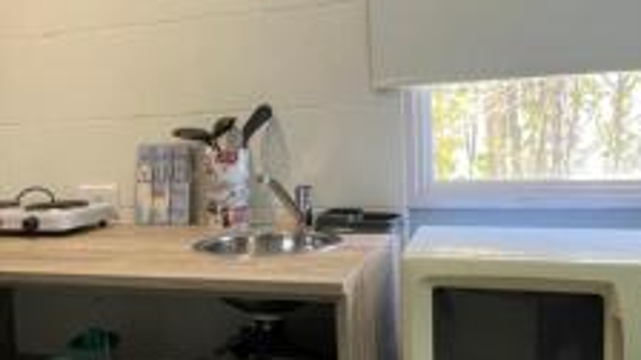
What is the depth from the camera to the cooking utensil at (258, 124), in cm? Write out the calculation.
Edges: (272, 107), (241, 139)
Actual size parallel to the image plane ~ 10.6 cm
Size in the image = sqrt((272 - 241)**2 + (139 - 107)**2) = 45 px
Focal length ~ 620 px
Depth = focal length * actual size / size in the image = 620 * 10.6 / 45 = 146.0 cm
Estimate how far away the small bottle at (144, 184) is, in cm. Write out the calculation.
Edges: (143, 145), (143, 225)
Actual size parallel to the image plane ~ 20.3 cm
Size in the image = 225 - 145 = 80 px
Depth = focal length * actual size / size in the image = 620 * 20.3 / 80 = 157.3 cm
